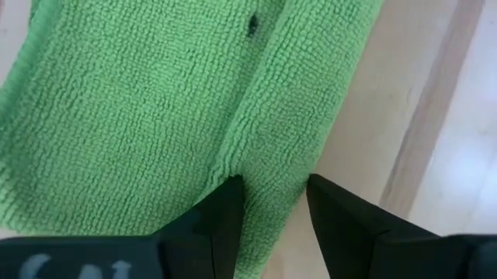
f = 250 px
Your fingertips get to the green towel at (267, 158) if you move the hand 0.4cm to the left, 1.6cm up and 0.7cm back.
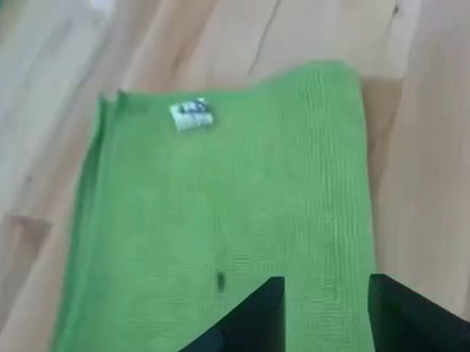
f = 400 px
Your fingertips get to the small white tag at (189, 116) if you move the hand 6.4cm to the left, 3.7cm up and 12.4cm forward.
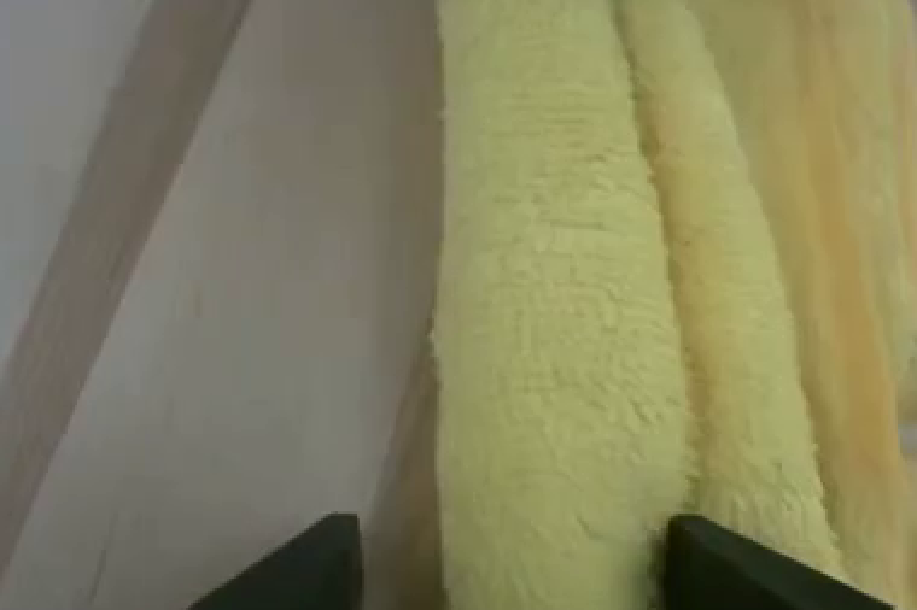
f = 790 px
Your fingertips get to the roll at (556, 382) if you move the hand 0.5cm to the right, 2.3cm up and 0.1cm forward.
